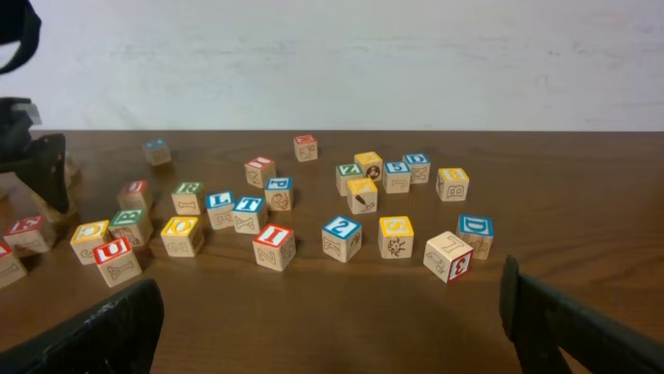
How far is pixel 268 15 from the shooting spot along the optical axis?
529mm

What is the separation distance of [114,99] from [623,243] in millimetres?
793

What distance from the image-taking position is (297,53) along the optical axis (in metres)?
0.556

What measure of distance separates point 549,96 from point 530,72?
0.056 m

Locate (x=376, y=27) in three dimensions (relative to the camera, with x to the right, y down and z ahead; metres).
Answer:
(0.074, -0.247, 0.524)

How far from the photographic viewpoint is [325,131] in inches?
24.18

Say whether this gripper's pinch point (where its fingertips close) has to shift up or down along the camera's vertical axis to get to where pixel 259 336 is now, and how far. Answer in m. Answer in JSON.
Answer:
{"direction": "down", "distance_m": 0.085}

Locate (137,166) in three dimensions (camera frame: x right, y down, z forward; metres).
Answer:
(-0.300, -0.030, 0.525)

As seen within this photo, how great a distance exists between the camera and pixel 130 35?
1.857 ft

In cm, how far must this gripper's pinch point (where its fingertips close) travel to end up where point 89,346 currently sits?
5.5

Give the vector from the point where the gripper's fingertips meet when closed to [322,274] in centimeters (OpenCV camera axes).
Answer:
(-0.6, 5.0, 22.7)

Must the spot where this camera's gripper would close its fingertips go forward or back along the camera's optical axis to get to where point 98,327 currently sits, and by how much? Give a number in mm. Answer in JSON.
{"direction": "back", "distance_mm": 25}

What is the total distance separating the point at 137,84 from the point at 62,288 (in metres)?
0.416

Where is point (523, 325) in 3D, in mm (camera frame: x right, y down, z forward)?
(50, 36, 86)

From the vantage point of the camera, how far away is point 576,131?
1.889 feet

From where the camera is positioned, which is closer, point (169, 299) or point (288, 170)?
point (169, 299)

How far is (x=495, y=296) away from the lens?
0.291 m

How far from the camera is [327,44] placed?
0.544m

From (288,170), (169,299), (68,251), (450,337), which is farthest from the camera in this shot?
(288,170)

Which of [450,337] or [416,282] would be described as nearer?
[450,337]

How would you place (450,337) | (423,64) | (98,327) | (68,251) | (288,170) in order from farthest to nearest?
1. (423,64)
2. (288,170)
3. (68,251)
4. (450,337)
5. (98,327)

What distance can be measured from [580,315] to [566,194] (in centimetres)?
42.7

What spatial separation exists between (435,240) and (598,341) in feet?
0.822

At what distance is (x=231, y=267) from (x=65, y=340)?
28.1 cm

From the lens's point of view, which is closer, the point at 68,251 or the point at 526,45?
the point at 68,251

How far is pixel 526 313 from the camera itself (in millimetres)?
85

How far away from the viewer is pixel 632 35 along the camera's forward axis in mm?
500
